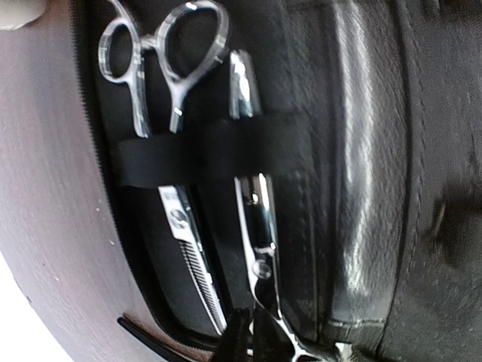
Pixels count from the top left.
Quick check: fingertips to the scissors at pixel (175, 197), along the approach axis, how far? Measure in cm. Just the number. 1.6
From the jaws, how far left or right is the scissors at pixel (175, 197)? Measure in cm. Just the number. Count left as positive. 2.7
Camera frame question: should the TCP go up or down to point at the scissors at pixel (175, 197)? up
